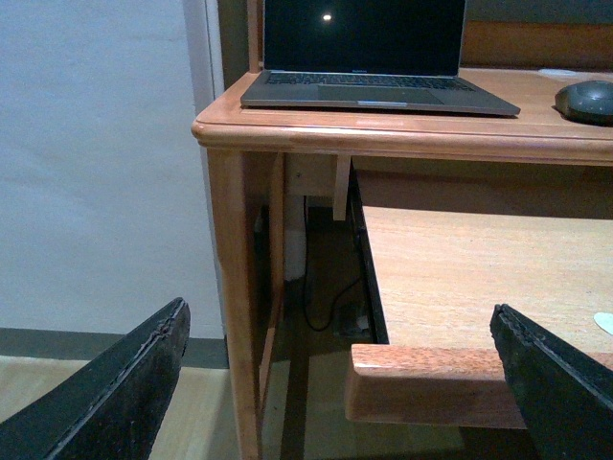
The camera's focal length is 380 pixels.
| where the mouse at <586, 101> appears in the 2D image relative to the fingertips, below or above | Above. |
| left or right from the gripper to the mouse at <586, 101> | Right. |
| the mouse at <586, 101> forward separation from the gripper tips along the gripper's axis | 13.1 in. |
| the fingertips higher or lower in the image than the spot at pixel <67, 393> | Higher. |
